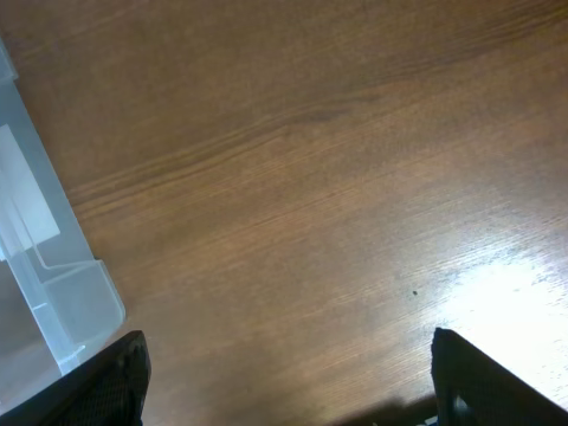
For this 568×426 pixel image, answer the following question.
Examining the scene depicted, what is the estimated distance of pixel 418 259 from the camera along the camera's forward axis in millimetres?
397

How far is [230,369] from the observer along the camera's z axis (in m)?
0.403

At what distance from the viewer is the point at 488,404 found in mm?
69

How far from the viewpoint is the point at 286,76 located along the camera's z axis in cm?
39.0

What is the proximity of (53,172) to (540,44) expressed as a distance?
1.689ft

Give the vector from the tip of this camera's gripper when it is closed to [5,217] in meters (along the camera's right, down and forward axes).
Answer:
(-0.197, -0.032, 0.174)

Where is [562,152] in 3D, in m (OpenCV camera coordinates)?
(0.286, -0.063, 0.392)

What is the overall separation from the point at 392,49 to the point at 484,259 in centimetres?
23.6

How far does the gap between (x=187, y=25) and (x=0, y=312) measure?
0.360 meters

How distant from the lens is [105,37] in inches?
15.33

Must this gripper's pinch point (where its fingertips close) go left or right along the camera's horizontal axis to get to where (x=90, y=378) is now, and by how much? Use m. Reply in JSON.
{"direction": "left", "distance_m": 0.035}

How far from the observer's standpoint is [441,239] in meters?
0.396

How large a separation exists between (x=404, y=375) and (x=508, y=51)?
351mm

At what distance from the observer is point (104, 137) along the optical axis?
394 mm

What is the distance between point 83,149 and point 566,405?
0.572m

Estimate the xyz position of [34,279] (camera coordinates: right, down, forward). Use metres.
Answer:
(-0.176, 0.047, 0.269)

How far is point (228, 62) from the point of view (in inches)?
15.35

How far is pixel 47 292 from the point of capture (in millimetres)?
273

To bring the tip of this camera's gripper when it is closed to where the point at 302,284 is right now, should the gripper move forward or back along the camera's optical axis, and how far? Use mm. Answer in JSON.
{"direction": "forward", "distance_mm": 304}

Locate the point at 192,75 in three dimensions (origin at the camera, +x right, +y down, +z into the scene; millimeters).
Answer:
(-94, -141, 391)

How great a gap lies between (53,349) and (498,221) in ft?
1.356

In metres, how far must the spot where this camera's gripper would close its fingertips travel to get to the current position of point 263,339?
0.323
